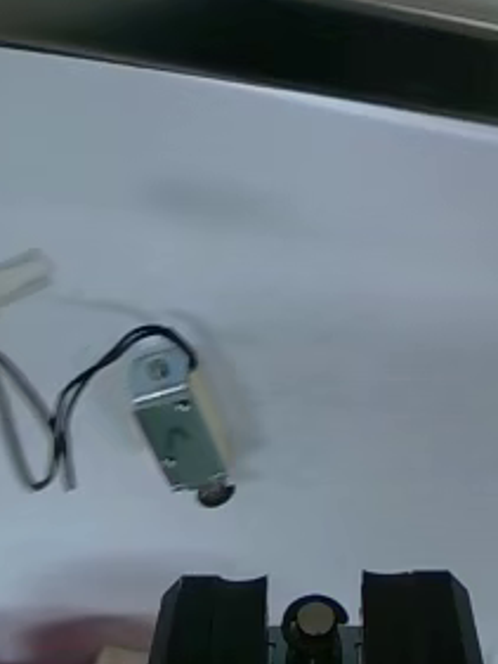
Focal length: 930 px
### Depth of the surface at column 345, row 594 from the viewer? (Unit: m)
0.194 m

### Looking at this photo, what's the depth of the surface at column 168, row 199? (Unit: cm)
14.2 cm

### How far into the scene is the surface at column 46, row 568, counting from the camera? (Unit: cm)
18.7 cm

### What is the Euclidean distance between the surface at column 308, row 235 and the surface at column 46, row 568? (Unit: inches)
3.3 in

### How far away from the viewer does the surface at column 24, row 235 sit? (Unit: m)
0.145 m

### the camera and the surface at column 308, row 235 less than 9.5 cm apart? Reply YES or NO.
NO

